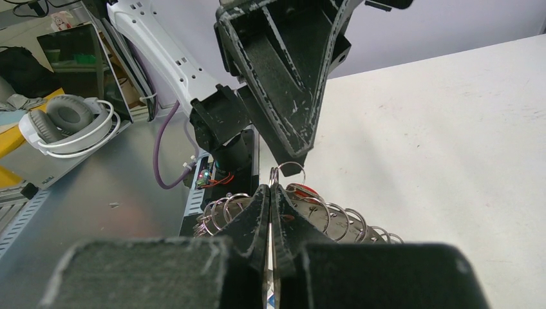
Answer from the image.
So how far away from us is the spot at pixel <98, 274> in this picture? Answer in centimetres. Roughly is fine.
around 3 centimetres
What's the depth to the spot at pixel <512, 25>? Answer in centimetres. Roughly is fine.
around 67 centimetres
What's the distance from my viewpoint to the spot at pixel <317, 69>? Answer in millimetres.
around 145 millimetres
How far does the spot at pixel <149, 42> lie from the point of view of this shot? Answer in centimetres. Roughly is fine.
around 41 centimetres
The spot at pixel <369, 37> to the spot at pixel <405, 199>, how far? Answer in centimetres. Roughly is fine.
around 47 centimetres
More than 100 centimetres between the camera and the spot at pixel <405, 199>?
nope
